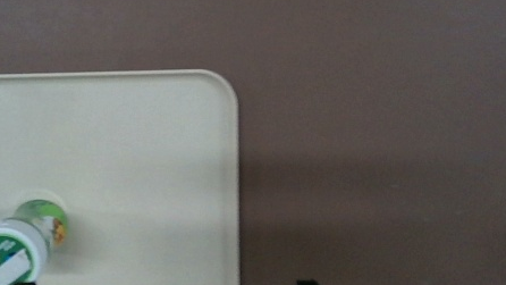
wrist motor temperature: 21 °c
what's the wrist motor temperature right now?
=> 21 °c
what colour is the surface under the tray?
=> it's a dark brown colour.
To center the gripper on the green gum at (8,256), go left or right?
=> Should be left.
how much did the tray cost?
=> can't tell from a photo
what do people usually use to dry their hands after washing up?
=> a towel
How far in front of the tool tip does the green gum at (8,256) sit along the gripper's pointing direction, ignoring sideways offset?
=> Looks like 16.9 cm.
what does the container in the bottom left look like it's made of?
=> it looks like it's made of plastic.
